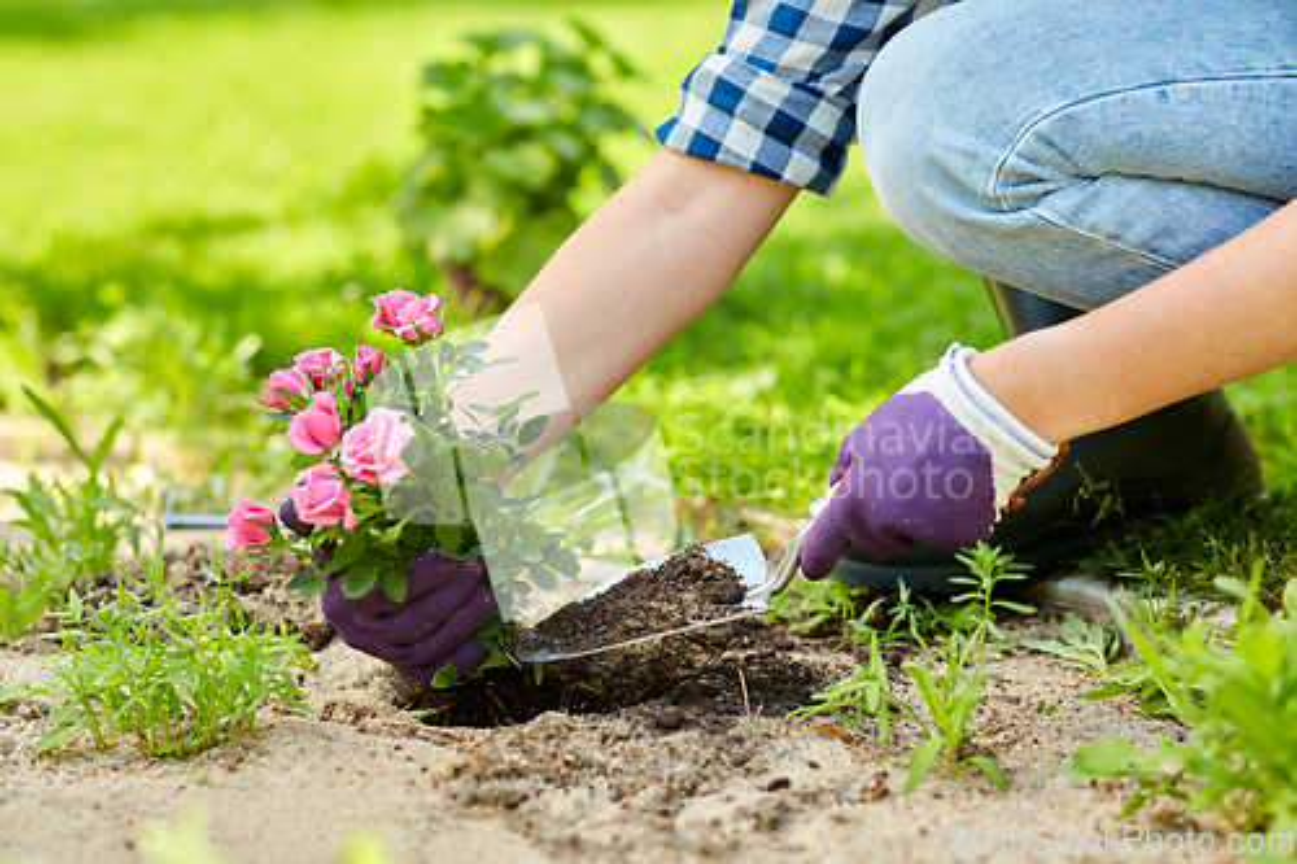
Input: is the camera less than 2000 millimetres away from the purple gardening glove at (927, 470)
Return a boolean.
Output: True
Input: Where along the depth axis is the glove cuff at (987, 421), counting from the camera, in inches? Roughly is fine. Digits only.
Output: 33
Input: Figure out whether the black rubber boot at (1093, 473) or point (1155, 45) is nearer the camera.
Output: point (1155, 45)
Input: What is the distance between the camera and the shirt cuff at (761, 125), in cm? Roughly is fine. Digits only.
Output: 101
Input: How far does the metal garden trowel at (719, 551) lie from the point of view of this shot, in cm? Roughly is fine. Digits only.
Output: 98
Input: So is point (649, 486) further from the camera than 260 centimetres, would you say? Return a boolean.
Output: False
